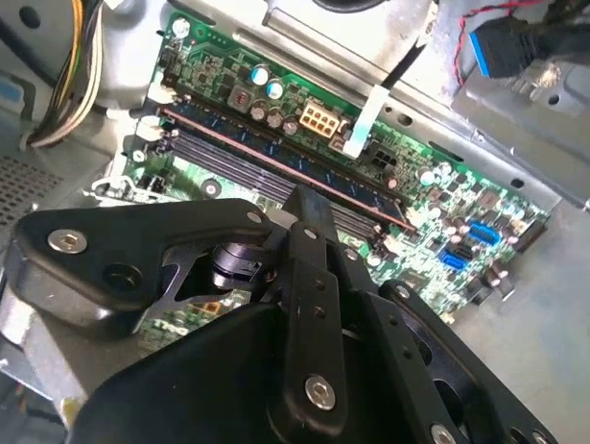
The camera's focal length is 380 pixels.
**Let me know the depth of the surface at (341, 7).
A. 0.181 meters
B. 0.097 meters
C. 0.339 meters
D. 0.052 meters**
A. 0.181 meters

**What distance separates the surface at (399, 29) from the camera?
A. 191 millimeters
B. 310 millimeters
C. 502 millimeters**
A. 191 millimeters

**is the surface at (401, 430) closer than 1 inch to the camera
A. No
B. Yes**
A. No

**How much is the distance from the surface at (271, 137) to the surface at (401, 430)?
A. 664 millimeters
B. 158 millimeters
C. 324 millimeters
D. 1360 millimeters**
B. 158 millimeters

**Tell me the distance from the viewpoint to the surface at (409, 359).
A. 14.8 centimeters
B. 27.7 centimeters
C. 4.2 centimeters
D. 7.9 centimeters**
D. 7.9 centimeters

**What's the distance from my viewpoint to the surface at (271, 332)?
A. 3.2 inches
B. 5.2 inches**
A. 3.2 inches

